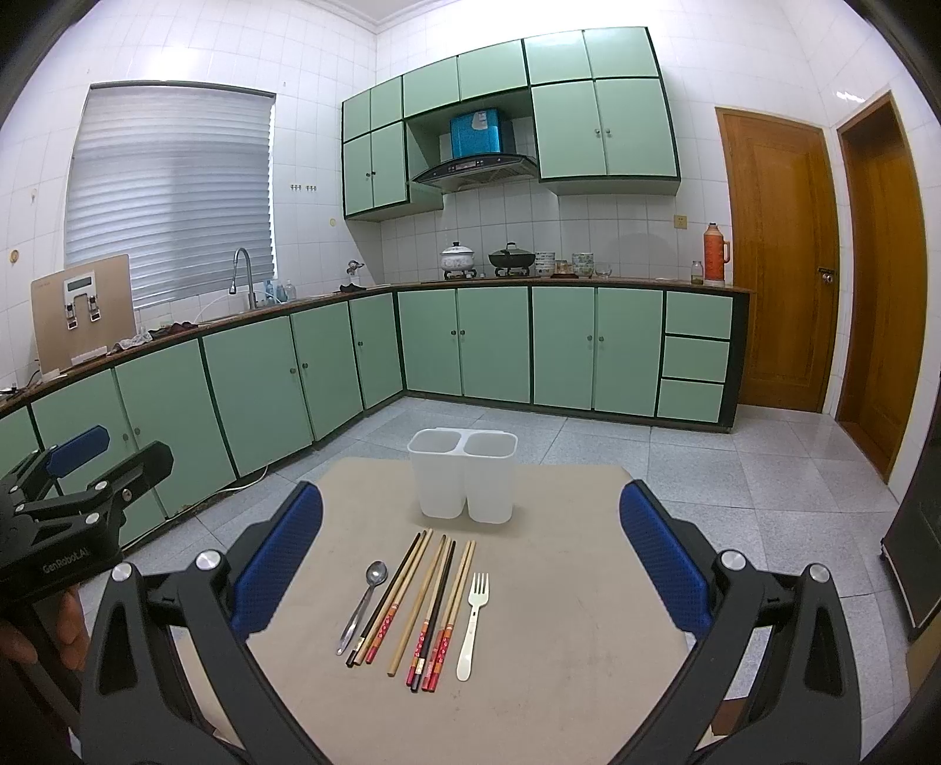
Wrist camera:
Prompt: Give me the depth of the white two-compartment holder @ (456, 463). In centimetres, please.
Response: 48.7 cm

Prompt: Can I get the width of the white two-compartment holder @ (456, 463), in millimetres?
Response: 141 mm

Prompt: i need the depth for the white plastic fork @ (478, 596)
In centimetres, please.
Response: 37.9 cm

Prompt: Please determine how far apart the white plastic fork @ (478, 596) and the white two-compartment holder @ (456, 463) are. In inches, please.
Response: 7.2 in

